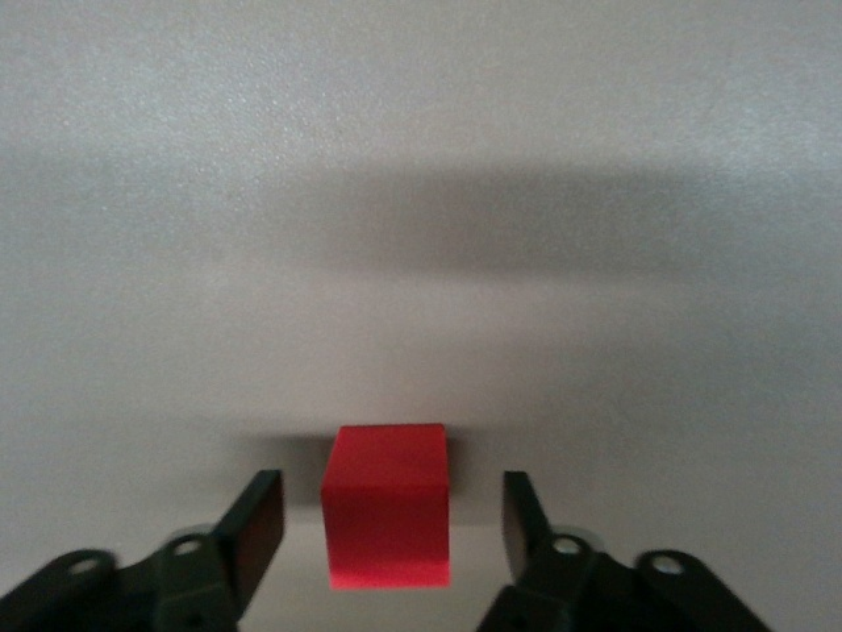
**Question:** Measure the width of the red cube from the image. Answer in cm.
**Answer:** 3.4 centimeters.

